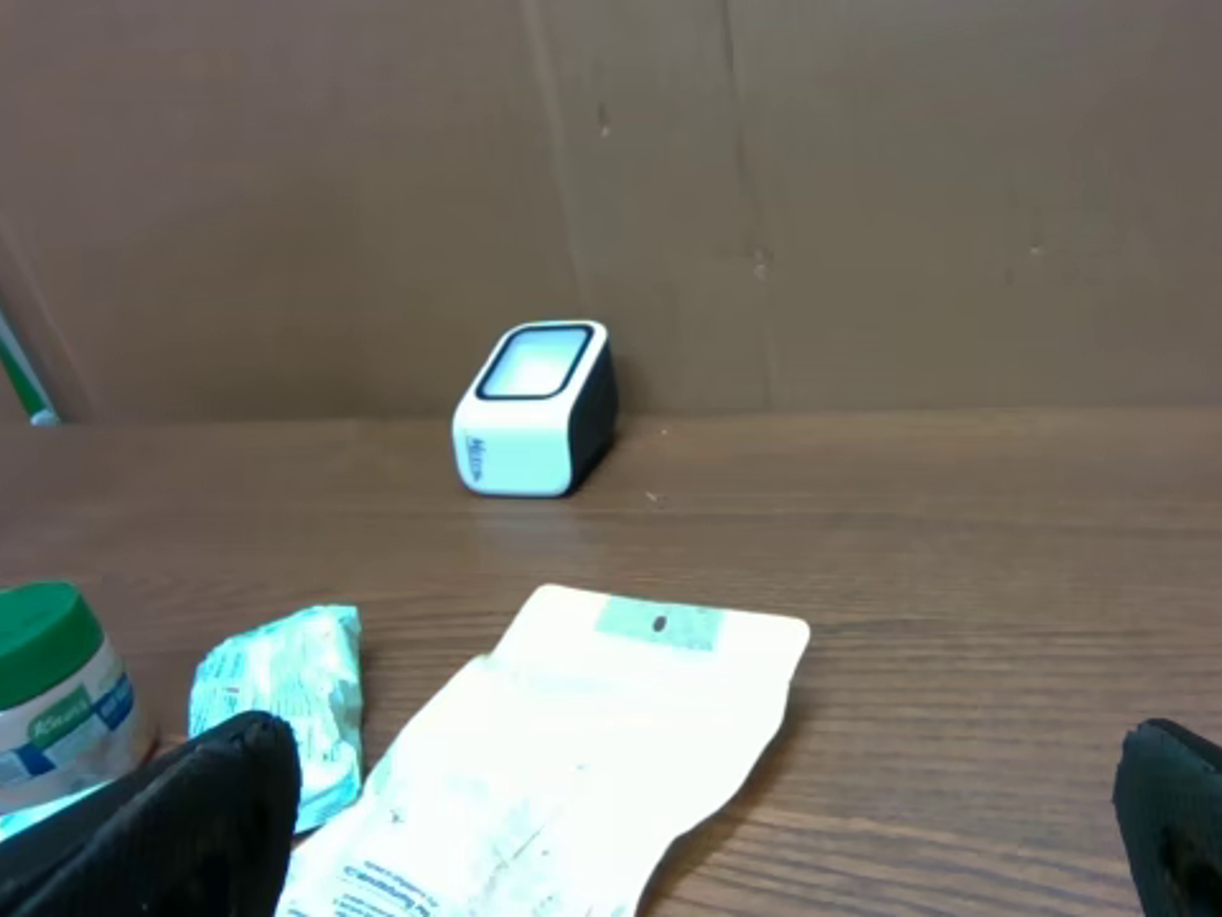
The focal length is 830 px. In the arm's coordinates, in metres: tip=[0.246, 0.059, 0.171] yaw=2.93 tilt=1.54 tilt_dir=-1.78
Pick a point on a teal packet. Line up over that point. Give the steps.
Teal packet: at (276, 683)
Spot straight below the gripper: below the picture
Gap right in the picture ≈ -0.225 m
Gap up in the picture ≈ 0.214 m
Picture right, in the arm's axes = (cos(yaw), sin(yaw)) = (cos(2.93), sin(2.93)) = (-0.978, 0.210)
Picture up, in the arm's axes = (-sin(yaw), cos(yaw)) = (-0.210, -0.978)
Move = gap right · picture right + gap up · picture up = -0.225 · (-0.978, 0.210) + 0.214 · (-0.210, -0.978) = (0.175, -0.257) m
Target = tip + move = (0.246, 0.059) + (0.175, -0.257) = (0.421, -0.198) m
Length of the move = √(0.175² + (-0.257)²) = 0.311 m
Lined up before moving (within 0.02 m)? 0.311 ≥ 0.02, so no
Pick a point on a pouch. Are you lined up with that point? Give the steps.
Pouch: at (556, 762)
Spot straight below the gripper: below the picture
Gap right in the picture ≈ -0.088 m
Gap up in the picture ≈ 0.160 m
Picture right, in the arm's axes = (cos(yaw), sin(yaw)) = (cos(2.93), sin(2.93)) = (-0.978, 0.210)
Picture up, in the arm's axes = (-sin(yaw), cos(yaw)) = (-0.210, -0.978)
Move = gap right · picture right + gap up · picture up = -0.088 · (-0.978, 0.210) + 0.160 · (-0.210, -0.978) = (0.052, -0.175) m
Target = tip + move = (0.246, 0.059) + (0.052, -0.175) = (0.298, -0.116) m
Length of the move = √(0.052² + (-0.175)²) = 0.183 m
Lined up (within 0.02 m)? 0.183 ≥ 0.02, so no
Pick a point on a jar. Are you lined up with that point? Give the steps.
Jar: at (21, 694)
Spot straight below the gripper: below the picture
Gap right in the picture ≈ -0.298 m
Gap up in the picture ≈ 0.176 m
Picture right, in the arm's axes = (cos(yaw), sin(yaw)) = (cos(2.93), sin(2.93)) = (-0.978, 0.210)
Picture up, in the arm's axes = (-sin(yaw), cos(yaw)) = (-0.210, -0.978)
Move = gap right · picture right + gap up · picture up = -0.298 · (-0.978, 0.210) + 0.176 · (-0.210, -0.978) = (0.254, -0.235) m
Target = tip + move = (0.246, 0.059) + (0.254, -0.235) = (0.500, -0.176) m
Length of the move = √(0.254² + (-0.235)²) = 0.346 m
Lined up (within 0.02 m)? 0.346 ≥ 0.02, so no
